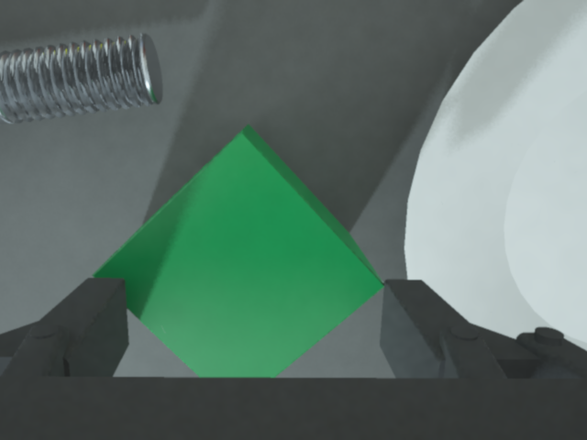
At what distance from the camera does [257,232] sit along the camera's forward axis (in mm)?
117

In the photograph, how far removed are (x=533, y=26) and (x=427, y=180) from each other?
0.05m

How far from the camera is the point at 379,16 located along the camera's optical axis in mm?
157

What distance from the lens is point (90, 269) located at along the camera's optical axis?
0.17 m

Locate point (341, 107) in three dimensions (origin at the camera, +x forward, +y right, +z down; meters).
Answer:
(0.162, 0.016, -0.037)

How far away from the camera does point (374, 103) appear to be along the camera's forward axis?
0.16 meters

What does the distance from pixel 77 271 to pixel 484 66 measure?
0.489ft

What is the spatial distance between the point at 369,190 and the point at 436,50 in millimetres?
49

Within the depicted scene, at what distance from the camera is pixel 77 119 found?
15.7 centimetres

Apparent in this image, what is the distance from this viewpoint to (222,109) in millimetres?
160

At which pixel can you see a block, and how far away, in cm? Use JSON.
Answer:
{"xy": [242, 267], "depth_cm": 11.9}

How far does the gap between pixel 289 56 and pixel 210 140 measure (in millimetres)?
38

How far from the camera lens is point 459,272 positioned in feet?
0.54

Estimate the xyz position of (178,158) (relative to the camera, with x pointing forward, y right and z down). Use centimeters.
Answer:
(16.3, -3.9, -2.1)

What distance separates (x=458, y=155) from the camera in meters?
0.15
